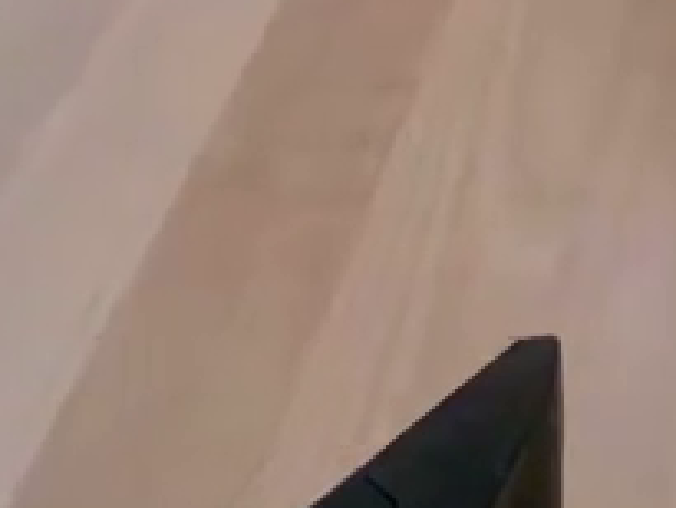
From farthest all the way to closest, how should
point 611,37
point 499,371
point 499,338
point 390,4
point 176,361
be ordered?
point 390,4 > point 611,37 > point 176,361 > point 499,338 > point 499,371

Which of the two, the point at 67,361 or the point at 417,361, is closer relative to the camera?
the point at 417,361

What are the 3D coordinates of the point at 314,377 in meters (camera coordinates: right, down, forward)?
(-0.003, 0.025, 0.225)

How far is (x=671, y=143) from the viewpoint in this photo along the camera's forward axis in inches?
9.21

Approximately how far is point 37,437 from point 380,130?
98 millimetres

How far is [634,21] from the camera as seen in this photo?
0.852 ft

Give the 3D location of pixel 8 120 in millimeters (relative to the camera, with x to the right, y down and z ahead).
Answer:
(-81, -35, 300)

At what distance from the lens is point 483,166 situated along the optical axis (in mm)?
246

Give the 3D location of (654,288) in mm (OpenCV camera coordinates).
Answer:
(65, 7, 213)

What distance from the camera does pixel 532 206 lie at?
23.4 centimetres

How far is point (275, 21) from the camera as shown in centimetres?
29.7

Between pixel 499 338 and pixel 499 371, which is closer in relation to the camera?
pixel 499 371

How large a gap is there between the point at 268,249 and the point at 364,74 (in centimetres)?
5.5

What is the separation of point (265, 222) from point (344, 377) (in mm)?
48

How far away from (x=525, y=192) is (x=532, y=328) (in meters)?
0.04

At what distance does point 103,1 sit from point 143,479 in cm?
15.3

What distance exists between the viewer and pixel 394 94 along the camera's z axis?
268 millimetres

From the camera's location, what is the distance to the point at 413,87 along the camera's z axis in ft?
0.88

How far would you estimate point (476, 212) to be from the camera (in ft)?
0.78

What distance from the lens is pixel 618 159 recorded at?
0.23m

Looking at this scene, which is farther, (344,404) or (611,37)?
(611,37)

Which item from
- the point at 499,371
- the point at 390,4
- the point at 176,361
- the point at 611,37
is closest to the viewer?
the point at 499,371

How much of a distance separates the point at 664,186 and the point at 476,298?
1.91 inches
